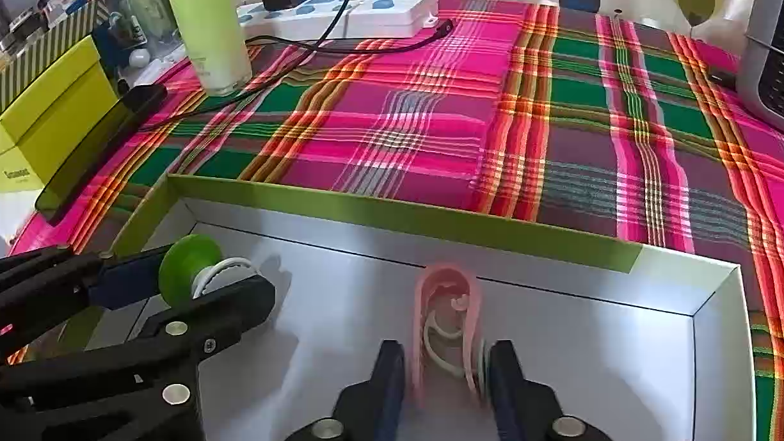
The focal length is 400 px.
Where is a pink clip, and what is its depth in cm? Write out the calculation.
Pixel: (443, 279)
Edge pixels: (413, 334), (479, 333)
Size in pixels = √((479 − 413)² + (334 − 333)²) = 66 px
Physical size ≈ 2.0 cm
Depth = focal length × physical size ÷ size in pixels = 400 × 2.0 ÷ 66 = 12.1 cm
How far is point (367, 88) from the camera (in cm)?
23.6
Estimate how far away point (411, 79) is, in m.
0.242
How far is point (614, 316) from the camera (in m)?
0.134
